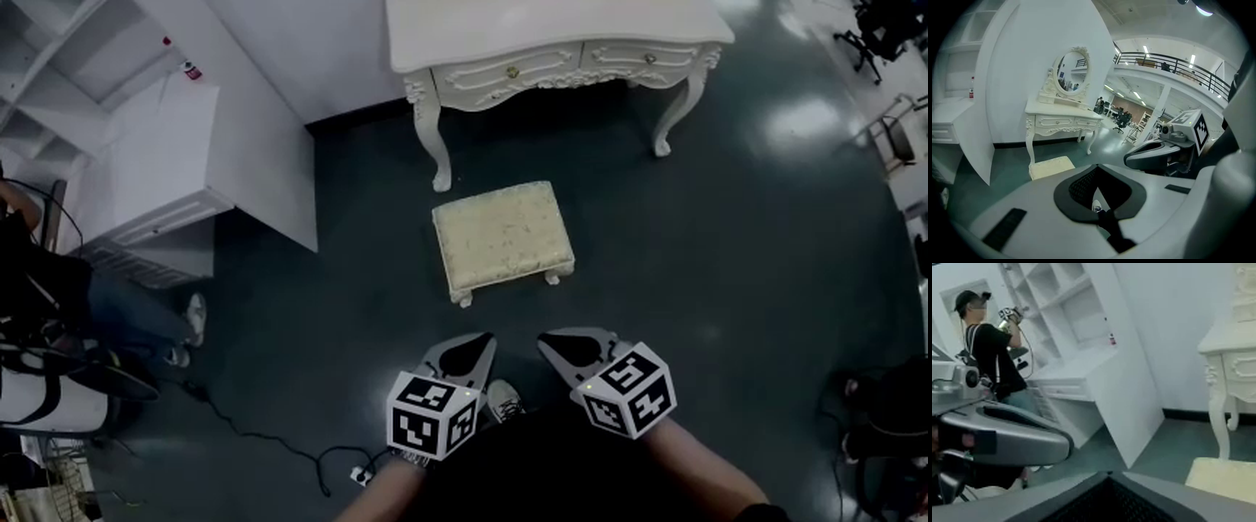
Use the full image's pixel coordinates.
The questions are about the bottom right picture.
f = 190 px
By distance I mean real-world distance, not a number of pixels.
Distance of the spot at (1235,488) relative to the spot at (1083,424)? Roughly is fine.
The distance is about 134 cm.
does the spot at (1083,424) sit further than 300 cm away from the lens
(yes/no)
No.
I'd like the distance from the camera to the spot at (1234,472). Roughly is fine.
Roughly 50 cm.
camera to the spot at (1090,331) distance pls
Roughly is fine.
About 146 cm.
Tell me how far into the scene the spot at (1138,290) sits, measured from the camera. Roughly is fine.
It's about 102 cm away.
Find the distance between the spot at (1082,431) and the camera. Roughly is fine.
170 cm or so.
